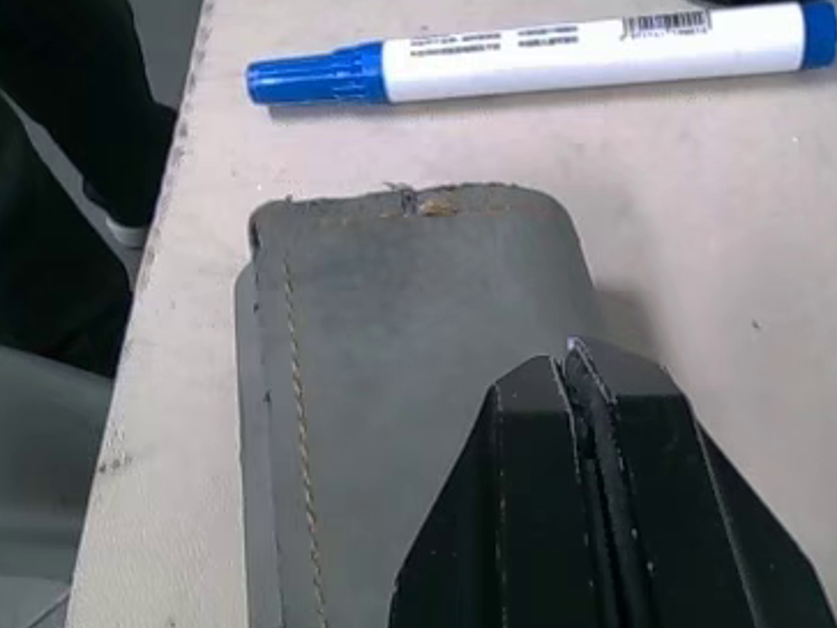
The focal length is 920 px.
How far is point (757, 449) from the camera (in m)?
0.150
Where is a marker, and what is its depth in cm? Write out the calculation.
Position in the image: (766, 38)
Edge pixels: (541, 27), (546, 89)
Apparent span = √((546 - 541)² + (89 - 27)²) = 62 px
True span ≈ 1.3 cm
Depth = focal length · true span / apparent span = 920 · 1.3 / 62 = 19.3 cm
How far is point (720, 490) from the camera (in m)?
0.071
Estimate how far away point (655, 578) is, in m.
0.062
